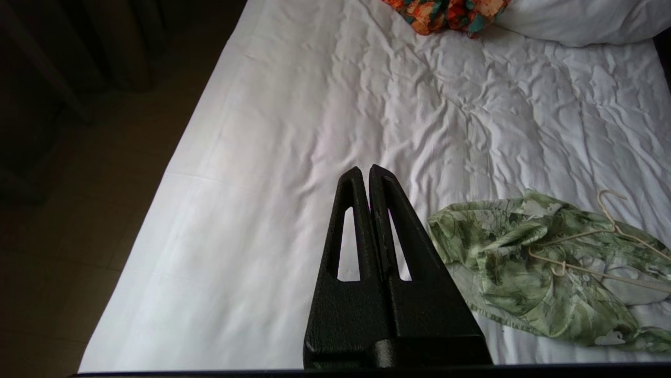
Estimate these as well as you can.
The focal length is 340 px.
In this image, which is closer: the surface at (574,16) or the surface at (347,127)?
Answer:
the surface at (347,127)
Determine whether the surface at (421,139) is positioned at a distance of less than 10 inches from the camera. Return a boolean.
Answer:
false
Is the surface at (261,205) at a shallower depth than the surface at (26,195)? Return a boolean.
Answer:
true
Between the surface at (588,257) and the surface at (145,81), which is further from where the shot was taken?
Answer:
the surface at (145,81)
